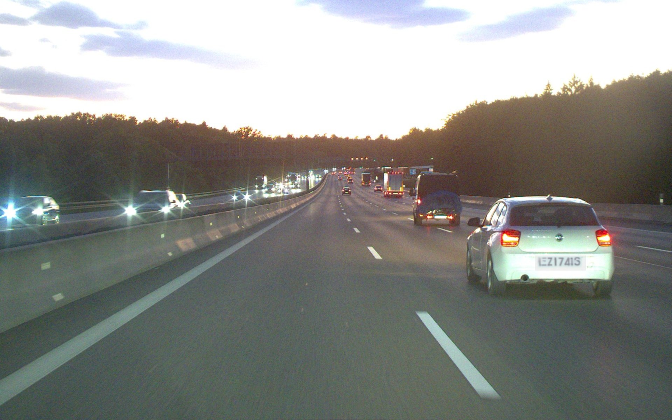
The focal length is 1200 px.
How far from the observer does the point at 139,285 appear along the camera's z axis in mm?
18385

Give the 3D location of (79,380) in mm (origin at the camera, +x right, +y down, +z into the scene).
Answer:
(-1986, 1357, 9381)

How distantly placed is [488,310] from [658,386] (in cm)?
573

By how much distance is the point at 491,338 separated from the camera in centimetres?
1211

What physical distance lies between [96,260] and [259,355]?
7.54 metres

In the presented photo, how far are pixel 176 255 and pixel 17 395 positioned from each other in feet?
54.0

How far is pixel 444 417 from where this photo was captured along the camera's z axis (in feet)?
26.0

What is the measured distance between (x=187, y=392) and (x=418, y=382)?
72.3 inches

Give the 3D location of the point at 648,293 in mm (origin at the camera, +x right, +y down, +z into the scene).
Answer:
(4438, 1235, 16926)

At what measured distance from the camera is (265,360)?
1051cm

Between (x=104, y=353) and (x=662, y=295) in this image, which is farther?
(x=662, y=295)

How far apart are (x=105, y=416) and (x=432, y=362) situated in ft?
10.9

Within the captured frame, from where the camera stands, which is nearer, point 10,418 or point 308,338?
point 10,418

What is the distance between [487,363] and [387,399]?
2025mm

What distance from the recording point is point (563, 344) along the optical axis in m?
11.6

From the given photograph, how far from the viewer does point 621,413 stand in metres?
8.02

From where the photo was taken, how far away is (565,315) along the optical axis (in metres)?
14.1

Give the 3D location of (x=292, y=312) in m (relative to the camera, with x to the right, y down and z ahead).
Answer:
(-0.50, 1.28, 14.53)

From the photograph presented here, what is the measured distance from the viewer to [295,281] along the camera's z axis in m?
19.3

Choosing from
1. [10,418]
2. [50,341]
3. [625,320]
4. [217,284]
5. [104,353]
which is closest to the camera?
[10,418]

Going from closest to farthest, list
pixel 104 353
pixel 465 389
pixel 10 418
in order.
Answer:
pixel 10 418, pixel 465 389, pixel 104 353

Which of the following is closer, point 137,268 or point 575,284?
point 575,284

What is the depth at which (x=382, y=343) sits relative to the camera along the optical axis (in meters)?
11.6
